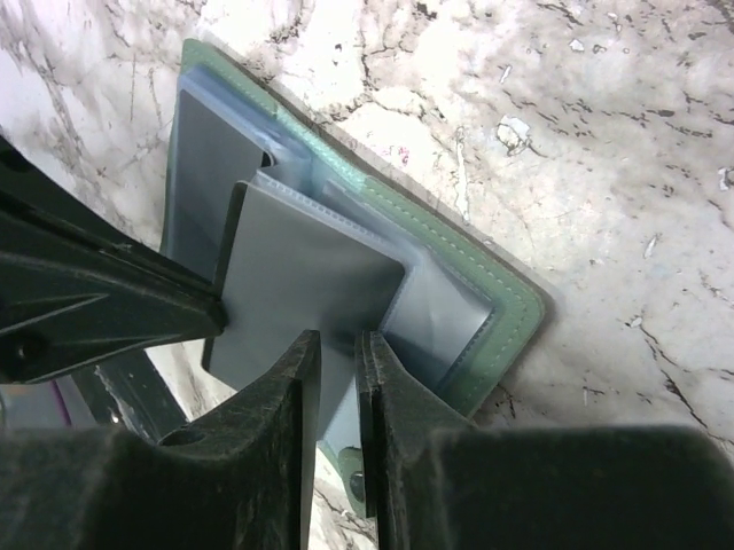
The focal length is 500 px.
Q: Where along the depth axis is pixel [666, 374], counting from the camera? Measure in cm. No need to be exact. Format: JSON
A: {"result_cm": 10}
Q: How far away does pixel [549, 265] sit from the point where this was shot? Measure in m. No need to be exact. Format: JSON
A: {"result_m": 0.11}
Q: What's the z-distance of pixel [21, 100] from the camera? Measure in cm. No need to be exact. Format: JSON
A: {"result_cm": 36}
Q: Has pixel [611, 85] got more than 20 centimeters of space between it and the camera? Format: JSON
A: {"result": false}
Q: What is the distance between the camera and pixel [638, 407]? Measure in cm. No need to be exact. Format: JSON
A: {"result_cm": 11}
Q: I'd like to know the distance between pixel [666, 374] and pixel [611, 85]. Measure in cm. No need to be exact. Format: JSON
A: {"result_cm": 6}
